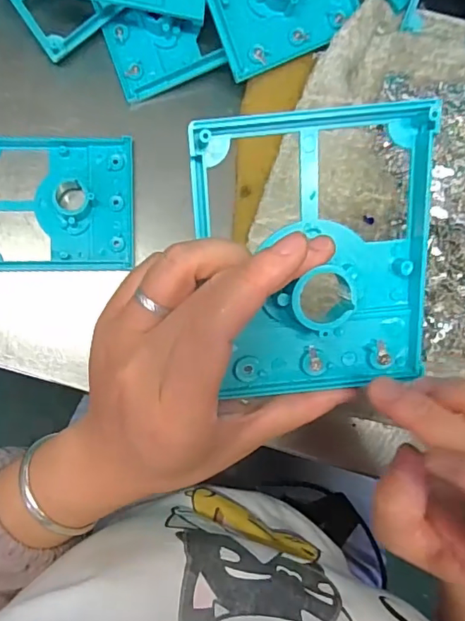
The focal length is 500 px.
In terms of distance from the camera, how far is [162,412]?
177mm

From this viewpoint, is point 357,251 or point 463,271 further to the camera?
point 463,271

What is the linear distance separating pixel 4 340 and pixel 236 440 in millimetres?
226

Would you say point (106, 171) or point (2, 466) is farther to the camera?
point (106, 171)

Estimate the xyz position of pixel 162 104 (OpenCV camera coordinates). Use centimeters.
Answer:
(-5.4, -15.1, 39.1)

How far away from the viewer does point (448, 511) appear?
8.40 inches

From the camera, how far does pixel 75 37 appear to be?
375 millimetres

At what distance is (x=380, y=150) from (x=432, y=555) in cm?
27.6

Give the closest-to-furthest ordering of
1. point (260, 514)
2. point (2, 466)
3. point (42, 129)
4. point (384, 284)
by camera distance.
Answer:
point (384, 284)
point (2, 466)
point (260, 514)
point (42, 129)

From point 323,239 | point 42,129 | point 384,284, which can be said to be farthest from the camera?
point 42,129

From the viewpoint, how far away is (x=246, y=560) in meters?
0.242

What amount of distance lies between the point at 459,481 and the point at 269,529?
174 millimetres

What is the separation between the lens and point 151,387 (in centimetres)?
17.9

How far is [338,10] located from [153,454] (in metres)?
0.337

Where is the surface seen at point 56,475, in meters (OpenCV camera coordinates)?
(-0.089, 0.083, 0.236)

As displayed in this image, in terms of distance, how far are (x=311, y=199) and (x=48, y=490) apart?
185 millimetres

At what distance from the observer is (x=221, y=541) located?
0.250 metres

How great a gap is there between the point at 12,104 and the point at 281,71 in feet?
0.647

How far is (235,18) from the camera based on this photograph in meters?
0.368

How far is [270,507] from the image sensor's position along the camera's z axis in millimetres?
372

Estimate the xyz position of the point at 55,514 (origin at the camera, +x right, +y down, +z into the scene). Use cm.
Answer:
(-9.0, 10.3, 23.4)

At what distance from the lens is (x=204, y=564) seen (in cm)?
22.9
